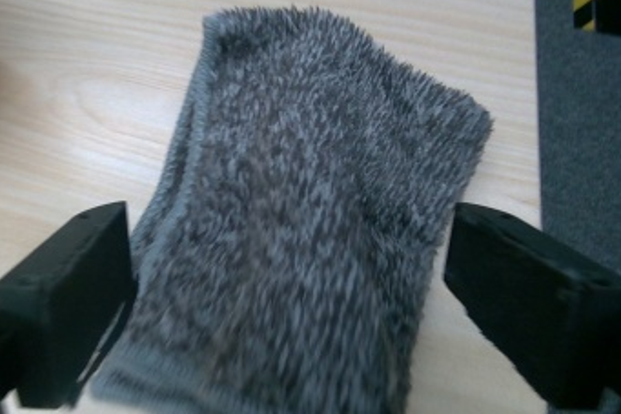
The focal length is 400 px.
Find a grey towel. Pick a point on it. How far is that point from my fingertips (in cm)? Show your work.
Where the fingertips would meet: at (285, 218), depth: about 11.2 cm
Grey towel: at (306, 196), depth: about 11.4 cm
Ahead = object depth - fingertip depth = 11.4 - 11.2 = 0.2 cm
Right of the fingertips: about 0.6 cm
Down from the fingertips: about -0.6 cm
Distance = sqrt(ahead^2 + right^2 + down^2) = sqrt(0.2^2 + 0.6^2 + (-0.6)^2) = 0.9 cm
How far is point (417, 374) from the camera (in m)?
0.133
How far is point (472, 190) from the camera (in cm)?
16.3
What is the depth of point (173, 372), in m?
0.116
